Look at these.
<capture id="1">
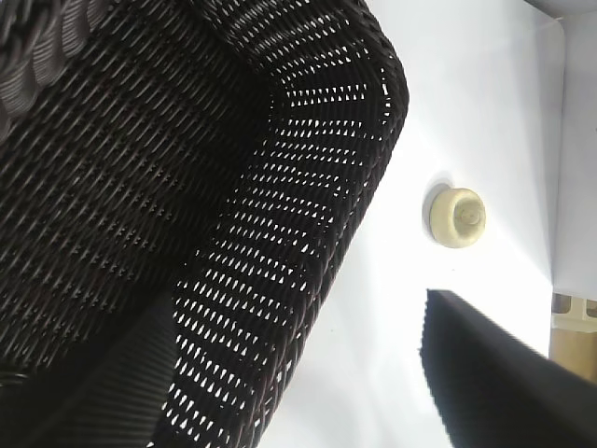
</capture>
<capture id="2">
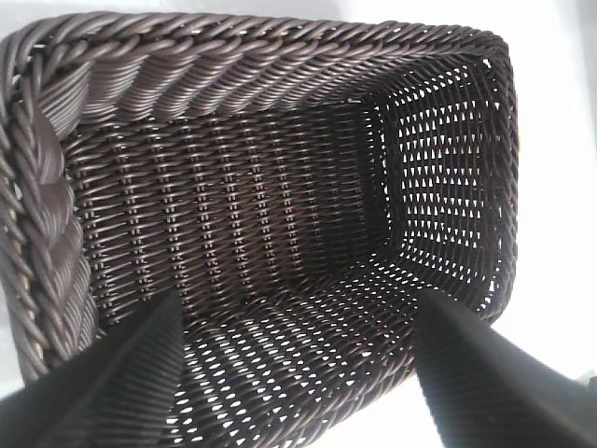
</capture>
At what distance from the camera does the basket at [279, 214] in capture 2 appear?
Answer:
12.1 in
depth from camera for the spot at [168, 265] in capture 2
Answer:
10.5 in
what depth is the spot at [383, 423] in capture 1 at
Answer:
17.1 in
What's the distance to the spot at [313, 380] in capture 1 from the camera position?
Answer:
14.9 in
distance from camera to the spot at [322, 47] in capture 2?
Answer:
8.4 in
